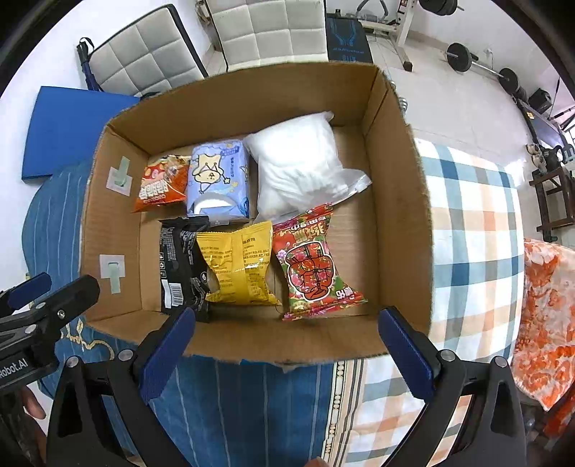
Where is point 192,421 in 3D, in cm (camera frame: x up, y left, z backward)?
(-28.1, 14.7, -24.1)

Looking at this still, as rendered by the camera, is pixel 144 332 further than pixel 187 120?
No

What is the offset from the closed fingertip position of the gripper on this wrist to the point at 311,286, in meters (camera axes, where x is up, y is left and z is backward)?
(-0.006, -0.024, -0.086)

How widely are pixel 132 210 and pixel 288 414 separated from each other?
0.35m

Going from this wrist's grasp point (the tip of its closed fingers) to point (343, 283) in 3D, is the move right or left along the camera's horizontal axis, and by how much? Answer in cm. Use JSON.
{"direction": "right", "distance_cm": 5.4}

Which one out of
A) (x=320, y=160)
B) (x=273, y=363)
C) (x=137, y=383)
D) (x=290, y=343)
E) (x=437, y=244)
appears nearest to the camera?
(x=137, y=383)

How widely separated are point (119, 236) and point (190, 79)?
0.68 m

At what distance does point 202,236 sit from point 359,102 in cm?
22.5

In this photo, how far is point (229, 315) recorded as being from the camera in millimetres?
251

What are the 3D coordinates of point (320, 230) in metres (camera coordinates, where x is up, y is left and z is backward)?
(0.013, -0.033, -0.210)

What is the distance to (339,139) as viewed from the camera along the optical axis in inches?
9.99

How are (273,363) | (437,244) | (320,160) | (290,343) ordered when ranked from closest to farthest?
(273,363)
(290,343)
(320,160)
(437,244)

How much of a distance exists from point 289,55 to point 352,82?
727 millimetres

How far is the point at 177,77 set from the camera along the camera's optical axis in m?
0.56

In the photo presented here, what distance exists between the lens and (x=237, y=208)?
23.3 cm

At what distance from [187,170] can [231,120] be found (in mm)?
82

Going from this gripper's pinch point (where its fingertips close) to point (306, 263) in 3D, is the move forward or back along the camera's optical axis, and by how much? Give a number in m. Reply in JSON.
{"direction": "forward", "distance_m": 0.084}

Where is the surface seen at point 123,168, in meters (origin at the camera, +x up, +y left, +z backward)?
(0.104, 0.223, -0.232)

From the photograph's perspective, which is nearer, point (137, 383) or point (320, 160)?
point (137, 383)

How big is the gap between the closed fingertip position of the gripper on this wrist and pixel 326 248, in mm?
91

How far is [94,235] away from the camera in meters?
0.19

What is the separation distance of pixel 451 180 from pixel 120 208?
45.5 cm

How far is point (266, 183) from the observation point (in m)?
0.21

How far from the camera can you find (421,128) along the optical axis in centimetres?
96.5

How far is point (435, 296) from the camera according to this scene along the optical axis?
22.6 cm

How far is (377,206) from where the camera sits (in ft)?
0.75
